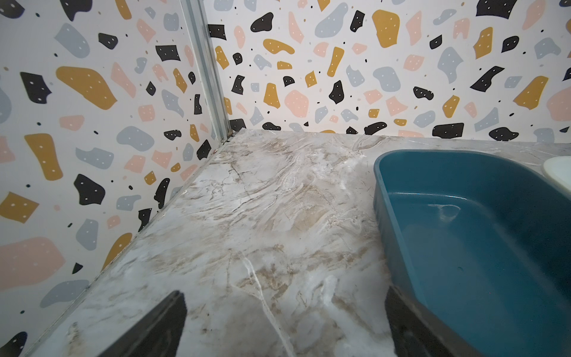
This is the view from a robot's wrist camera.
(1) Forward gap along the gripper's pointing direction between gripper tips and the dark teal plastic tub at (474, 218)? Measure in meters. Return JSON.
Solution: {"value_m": 0.141}
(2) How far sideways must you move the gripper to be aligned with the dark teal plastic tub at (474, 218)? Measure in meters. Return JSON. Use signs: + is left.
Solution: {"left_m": -0.240}
